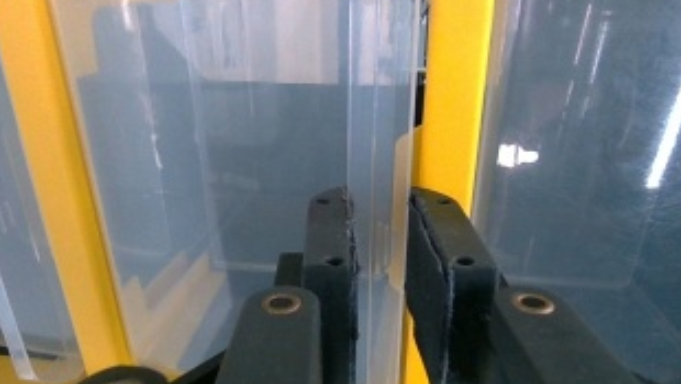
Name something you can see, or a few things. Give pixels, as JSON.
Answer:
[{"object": "clear drawer lip", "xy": [381, 187]}]

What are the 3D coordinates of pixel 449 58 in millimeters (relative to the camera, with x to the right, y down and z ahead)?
(21, -26, 93)

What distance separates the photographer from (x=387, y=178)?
8.3 cm

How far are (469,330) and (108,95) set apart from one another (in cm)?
7.9

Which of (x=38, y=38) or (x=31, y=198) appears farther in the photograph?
(x=31, y=198)

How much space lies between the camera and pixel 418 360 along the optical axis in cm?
10.2

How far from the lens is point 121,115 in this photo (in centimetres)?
9.5

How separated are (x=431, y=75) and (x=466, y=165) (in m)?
0.02

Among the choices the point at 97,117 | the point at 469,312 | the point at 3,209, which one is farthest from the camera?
the point at 3,209

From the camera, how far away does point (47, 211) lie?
118mm

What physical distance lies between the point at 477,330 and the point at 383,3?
0.173 feet

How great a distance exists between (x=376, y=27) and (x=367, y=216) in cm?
3.2

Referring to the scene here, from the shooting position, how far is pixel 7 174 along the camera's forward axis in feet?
0.38

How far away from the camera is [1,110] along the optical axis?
11.1cm

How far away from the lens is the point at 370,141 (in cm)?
8.1

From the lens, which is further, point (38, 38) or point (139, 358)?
point (139, 358)

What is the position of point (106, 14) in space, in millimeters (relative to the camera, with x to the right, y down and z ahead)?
(-43, -33, 88)

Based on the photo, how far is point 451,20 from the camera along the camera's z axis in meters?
0.09
